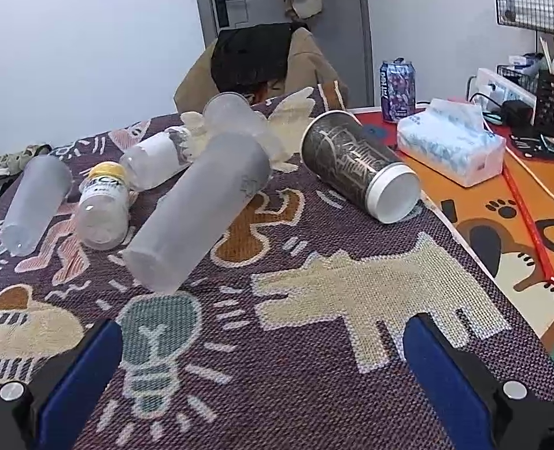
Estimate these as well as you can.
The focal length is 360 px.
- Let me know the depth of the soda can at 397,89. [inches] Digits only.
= 22.3
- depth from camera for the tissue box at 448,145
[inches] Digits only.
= 16.0
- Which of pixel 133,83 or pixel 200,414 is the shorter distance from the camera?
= pixel 200,414
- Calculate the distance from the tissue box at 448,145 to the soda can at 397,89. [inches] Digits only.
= 8.2
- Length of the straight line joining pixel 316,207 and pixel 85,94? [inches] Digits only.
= 71.3
